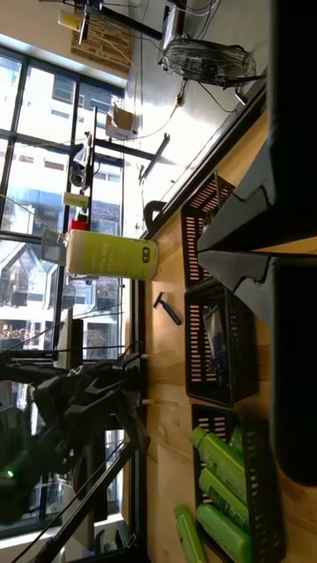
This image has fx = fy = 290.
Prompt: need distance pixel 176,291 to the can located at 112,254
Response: In the real scene, pixel 176,291 and the can located at 112,254 are separated by 17.8 cm, point to point.

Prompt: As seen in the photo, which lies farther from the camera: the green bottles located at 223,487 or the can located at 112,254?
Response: Looking at the green bottles located at 223,487 and the can located at 112,254, the one further back is the can.

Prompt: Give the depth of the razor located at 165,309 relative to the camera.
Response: The razor located at 165,309 sits 61.6 cm from the camera.

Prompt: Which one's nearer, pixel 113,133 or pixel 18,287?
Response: Between pixel 113,133 and pixel 18,287, the one more in the foreground is pixel 18,287.

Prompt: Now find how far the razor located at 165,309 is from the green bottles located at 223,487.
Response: Going straight from the green bottles located at 223,487 to the razor located at 165,309 covers 34.2 cm.

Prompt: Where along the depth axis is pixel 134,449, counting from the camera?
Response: From where the picture was taken, pixel 134,449 is about 65.0 cm away.

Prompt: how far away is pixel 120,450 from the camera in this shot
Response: Seen from the camera, pixel 120,450 lies at a depth of 65.4 cm.

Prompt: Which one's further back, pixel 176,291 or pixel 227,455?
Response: Out of pixel 176,291 and pixel 227,455, the one further from the camera is pixel 176,291.

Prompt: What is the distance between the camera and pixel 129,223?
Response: The distance between the camera and pixel 129,223 comes out to 385.7 cm.

